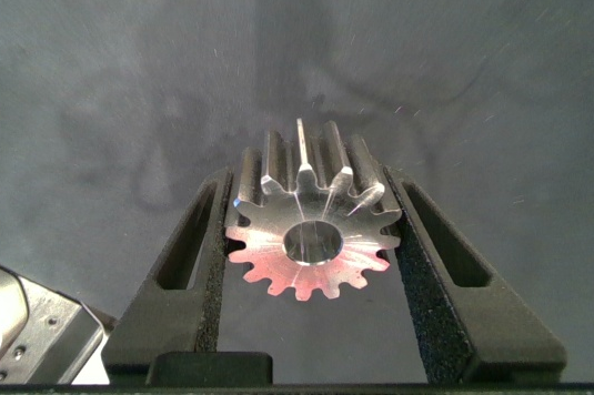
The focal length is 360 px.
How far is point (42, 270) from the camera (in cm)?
21.8
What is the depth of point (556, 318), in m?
0.255
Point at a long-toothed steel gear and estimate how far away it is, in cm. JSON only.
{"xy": [315, 204], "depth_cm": 9.3}
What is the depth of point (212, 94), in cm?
16.5
